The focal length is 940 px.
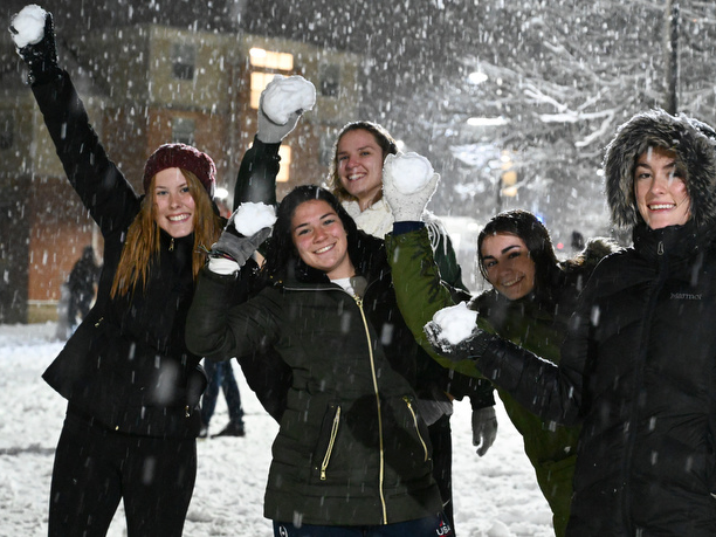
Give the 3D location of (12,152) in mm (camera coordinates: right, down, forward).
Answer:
(-12647, -4240, 34919)

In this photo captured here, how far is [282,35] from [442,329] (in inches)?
1464

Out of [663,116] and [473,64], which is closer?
[663,116]

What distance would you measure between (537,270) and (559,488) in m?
0.98

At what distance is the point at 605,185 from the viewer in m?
3.32

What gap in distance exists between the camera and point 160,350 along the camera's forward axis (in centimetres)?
380

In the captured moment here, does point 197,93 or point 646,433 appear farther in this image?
point 197,93

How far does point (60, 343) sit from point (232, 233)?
20.1 metres

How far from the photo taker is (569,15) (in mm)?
18936

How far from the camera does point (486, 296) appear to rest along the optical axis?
14.4ft

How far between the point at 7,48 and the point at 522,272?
36.7m

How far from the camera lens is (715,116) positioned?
57.2 feet

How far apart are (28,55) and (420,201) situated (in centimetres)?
175

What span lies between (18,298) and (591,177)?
844 inches

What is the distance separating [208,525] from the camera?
658 cm

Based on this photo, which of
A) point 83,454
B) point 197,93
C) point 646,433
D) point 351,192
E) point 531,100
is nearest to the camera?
point 646,433

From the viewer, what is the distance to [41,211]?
3416 centimetres

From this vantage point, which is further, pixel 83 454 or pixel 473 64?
pixel 473 64

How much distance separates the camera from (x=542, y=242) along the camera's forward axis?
4327mm

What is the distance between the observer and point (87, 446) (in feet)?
12.1

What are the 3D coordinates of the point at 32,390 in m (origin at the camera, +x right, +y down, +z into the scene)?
(-4.59, 1.71, 13.43)

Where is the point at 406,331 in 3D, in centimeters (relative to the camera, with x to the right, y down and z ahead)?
(18, 24, 357)

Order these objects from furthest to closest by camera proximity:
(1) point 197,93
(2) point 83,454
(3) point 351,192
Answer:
(1) point 197,93
(3) point 351,192
(2) point 83,454
